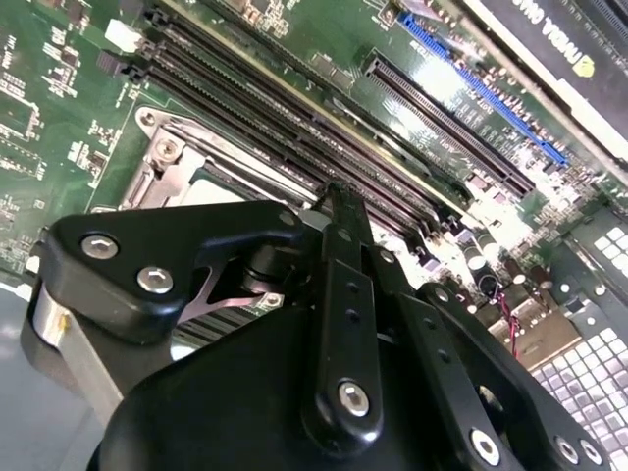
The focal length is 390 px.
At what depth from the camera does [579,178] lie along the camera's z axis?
0.174 m

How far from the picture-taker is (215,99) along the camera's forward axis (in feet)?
0.489

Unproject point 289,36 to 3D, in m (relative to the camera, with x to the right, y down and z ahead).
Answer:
(-0.008, -0.071, 0.140)

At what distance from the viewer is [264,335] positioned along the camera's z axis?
0.078m

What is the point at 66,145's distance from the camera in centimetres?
16.2

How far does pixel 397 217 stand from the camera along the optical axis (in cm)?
18.5

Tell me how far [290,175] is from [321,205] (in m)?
0.024

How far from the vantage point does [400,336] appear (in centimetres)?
9.2

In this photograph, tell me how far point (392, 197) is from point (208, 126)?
84 millimetres

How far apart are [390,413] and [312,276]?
4.3 centimetres

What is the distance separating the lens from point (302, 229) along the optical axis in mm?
117

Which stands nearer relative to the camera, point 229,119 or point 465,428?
point 465,428

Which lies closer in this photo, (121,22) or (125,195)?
(121,22)

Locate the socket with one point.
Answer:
(182, 157)

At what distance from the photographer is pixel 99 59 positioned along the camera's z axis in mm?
126

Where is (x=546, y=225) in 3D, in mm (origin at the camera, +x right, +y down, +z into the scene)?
(114, -4, 189)

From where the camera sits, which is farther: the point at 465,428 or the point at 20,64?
the point at 20,64

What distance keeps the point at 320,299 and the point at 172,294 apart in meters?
0.032
